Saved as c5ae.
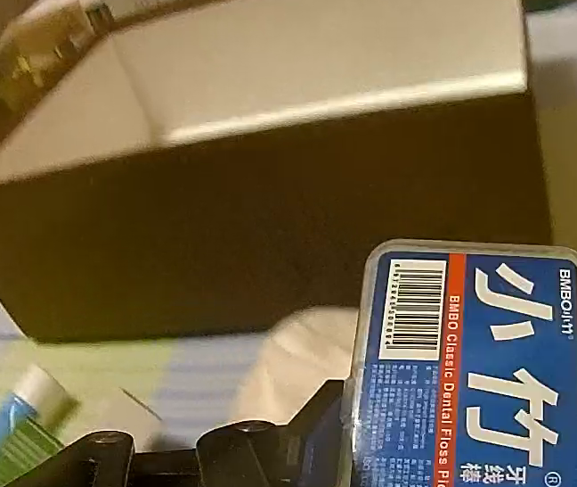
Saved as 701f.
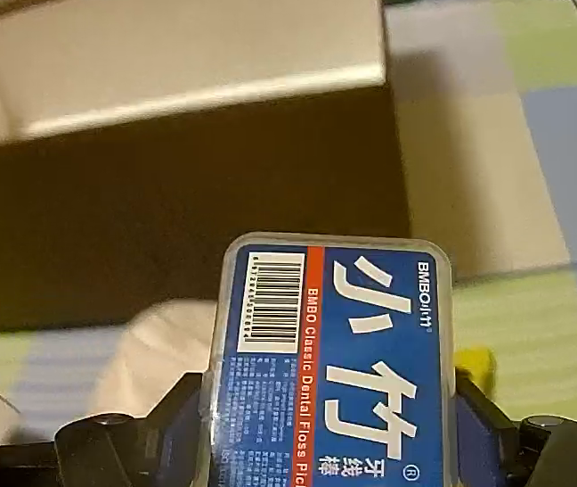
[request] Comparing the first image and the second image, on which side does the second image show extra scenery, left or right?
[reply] right
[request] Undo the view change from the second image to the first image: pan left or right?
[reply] right
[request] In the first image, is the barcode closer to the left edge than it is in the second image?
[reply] no
